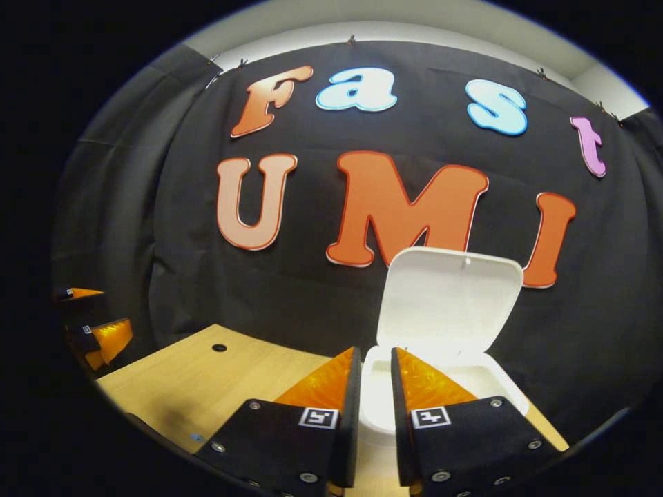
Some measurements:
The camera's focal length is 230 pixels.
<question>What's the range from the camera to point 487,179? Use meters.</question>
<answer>0.404</answer>
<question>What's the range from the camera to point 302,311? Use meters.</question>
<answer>0.606</answer>
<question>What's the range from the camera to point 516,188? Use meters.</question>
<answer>0.385</answer>
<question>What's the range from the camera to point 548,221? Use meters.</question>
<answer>0.365</answer>
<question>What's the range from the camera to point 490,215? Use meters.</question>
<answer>0.418</answer>
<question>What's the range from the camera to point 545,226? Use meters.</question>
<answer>0.371</answer>
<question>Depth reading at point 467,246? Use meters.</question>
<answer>0.447</answer>
